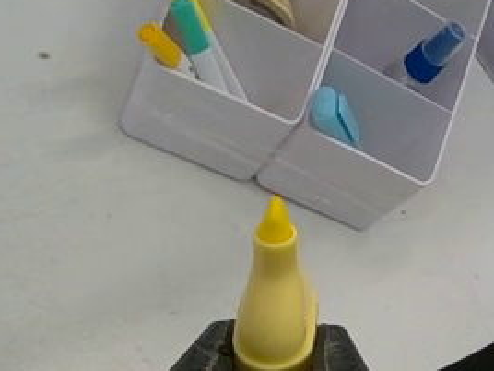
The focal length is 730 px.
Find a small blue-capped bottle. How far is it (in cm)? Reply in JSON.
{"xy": [423, 63], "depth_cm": 44.9}
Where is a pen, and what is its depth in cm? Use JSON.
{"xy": [201, 58], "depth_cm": 40.8}
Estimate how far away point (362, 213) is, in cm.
49.0
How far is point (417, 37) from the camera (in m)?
0.48
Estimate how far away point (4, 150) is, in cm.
40.8
